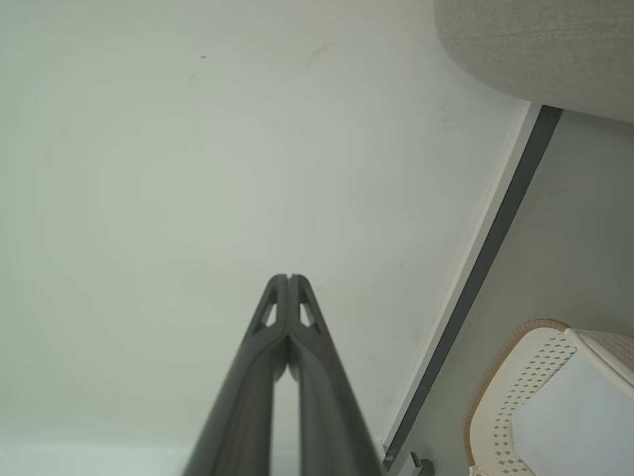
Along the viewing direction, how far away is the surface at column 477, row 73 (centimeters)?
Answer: about 36.1 cm
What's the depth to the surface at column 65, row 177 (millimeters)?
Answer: about 517 mm
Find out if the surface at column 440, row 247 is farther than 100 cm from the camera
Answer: no
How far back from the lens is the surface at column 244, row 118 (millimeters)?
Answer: about 520 mm
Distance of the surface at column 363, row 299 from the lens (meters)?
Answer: about 0.721 m
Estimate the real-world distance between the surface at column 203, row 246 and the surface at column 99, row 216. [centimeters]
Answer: about 19.1 cm
